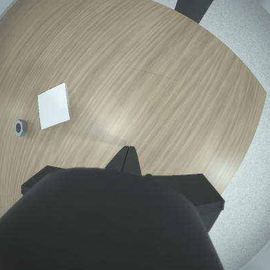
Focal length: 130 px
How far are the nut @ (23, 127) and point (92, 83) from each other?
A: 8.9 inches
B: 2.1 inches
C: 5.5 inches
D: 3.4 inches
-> C
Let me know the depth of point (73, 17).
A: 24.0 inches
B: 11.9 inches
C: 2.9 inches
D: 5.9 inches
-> D
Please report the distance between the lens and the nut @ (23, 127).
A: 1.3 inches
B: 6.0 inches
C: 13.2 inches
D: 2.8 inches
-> B
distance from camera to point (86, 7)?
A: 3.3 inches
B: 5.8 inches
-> B
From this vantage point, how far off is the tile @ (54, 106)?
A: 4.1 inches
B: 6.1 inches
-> B
